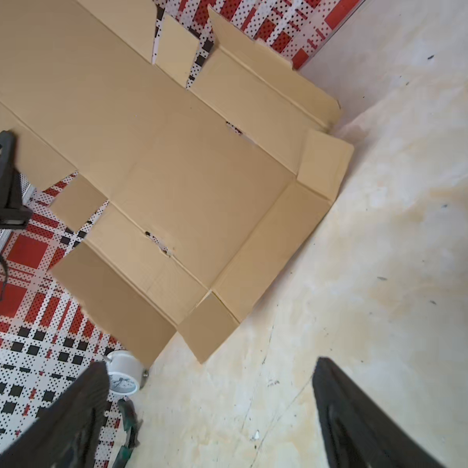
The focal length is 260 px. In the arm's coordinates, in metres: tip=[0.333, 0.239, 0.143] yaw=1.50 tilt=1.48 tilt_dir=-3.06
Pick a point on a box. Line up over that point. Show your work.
Box: at (219, 199)
Where the gripper would land: (427, 441)
Error right in the image: about -0.029 m
Error up in the image: about 0.189 m
Image right, in the arm's axes = (cos(yaw), sin(yaw)) = (cos(1.50), sin(1.50)) = (0.071, 0.997)
Image up, in the arm's axes = (-sin(yaw), cos(yaw)) = (-0.997, 0.071)
Move = error right * image right + error up * image up = -0.029 * (0.071, 0.997) + 0.189 * (-0.997, 0.071) = (-0.190, -0.015) m
New position = tip + move = (0.333, 0.239) + (-0.190, -0.015) = (0.143, 0.224) m
Distance to move = sqrt((-0.190)^2 + (-0.015)^2) = 0.191 m
Already lined up (within 0.02 m)? 0.191 >= 0.02, so no
